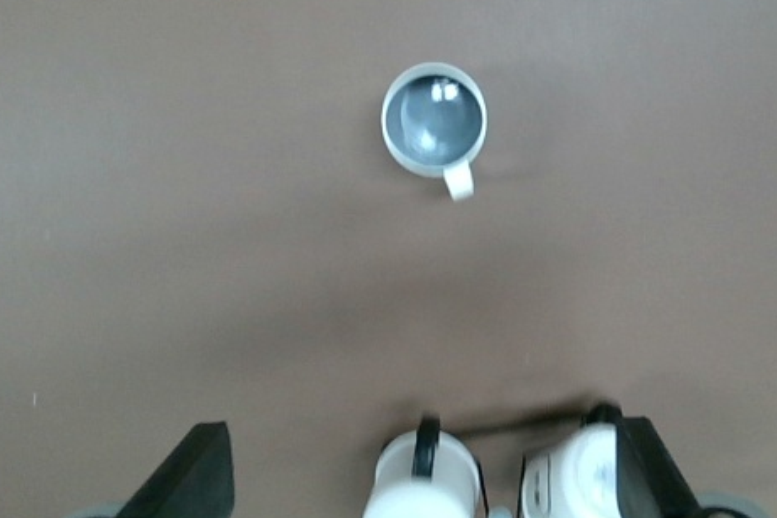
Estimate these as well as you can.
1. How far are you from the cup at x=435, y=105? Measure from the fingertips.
442mm.
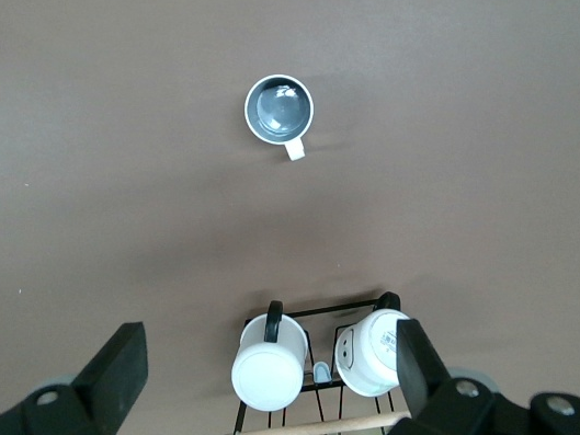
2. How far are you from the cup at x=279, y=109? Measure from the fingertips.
447mm.
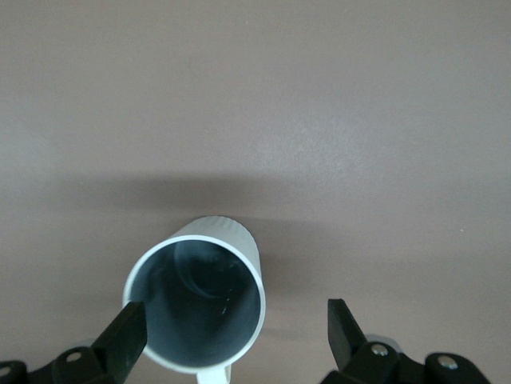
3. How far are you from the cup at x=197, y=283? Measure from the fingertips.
101mm.
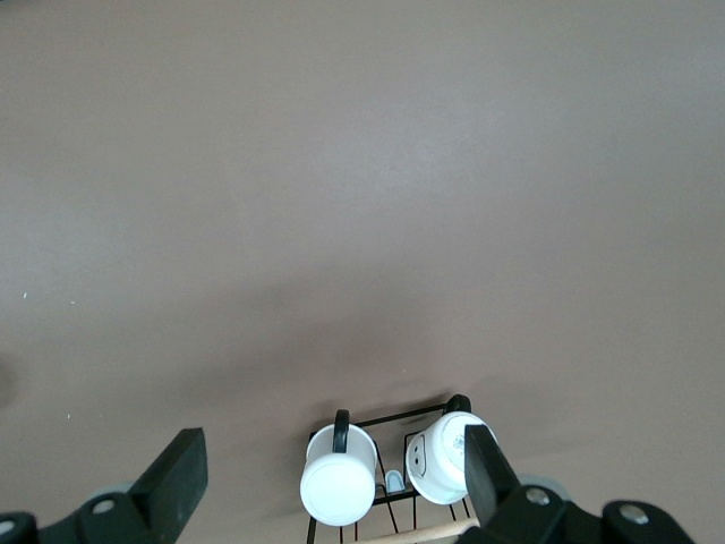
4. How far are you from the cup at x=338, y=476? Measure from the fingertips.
382mm.
